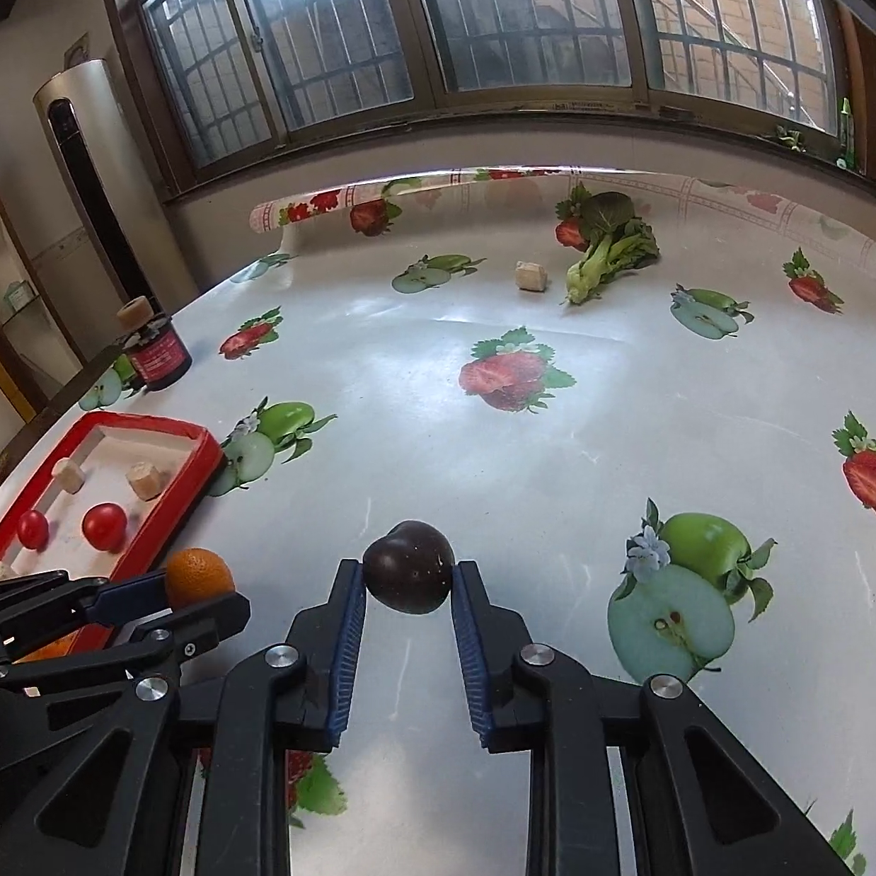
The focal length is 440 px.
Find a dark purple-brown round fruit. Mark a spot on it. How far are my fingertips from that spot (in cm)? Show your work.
Where the fingertips would meet: pixel (408, 581), depth ≈ 12.9 cm
Dark purple-brown round fruit: pixel (407, 569), depth ≈ 11.5 cm
Forward = object depth - fingertip depth = 11.5 - 12.9 = -1.4 cm
Right of the fingertips ≈ 0.0 cm
Down from the fingertips ≈ -0.7 cm
Total distance = √(forward² + right² + down²) = √((-1.4)² + 0.0² + (-0.7)²) = 1.6 cm
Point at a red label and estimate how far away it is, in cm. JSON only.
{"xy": [159, 358], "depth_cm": 36.5}
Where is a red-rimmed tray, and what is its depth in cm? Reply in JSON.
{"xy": [104, 441], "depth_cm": 34.1}
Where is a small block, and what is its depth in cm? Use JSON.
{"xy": [528, 275], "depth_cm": 33.4}
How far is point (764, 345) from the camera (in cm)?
24.0
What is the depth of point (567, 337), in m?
0.29
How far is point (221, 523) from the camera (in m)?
0.24
